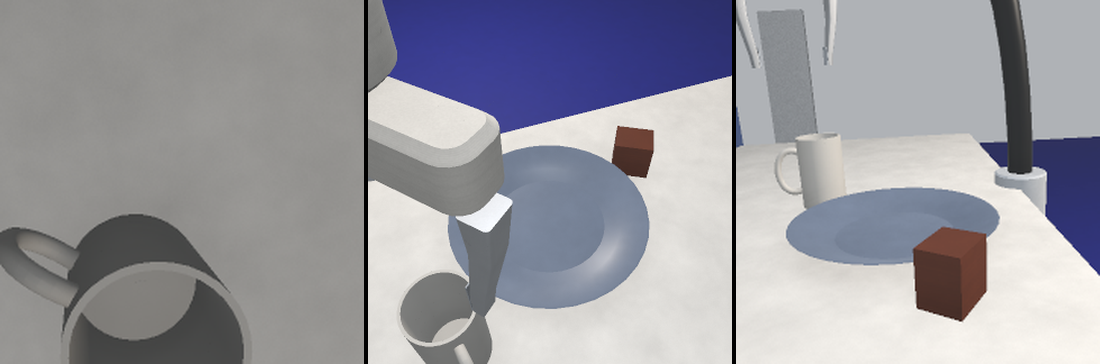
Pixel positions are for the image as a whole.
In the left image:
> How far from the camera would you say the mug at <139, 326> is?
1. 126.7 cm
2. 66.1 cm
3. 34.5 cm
3.
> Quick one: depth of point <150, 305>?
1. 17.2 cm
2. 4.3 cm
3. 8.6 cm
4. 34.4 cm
4.
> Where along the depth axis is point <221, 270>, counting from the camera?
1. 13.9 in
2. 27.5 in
1.
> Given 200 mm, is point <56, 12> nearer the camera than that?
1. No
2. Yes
1.
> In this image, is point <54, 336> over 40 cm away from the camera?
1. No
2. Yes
1.
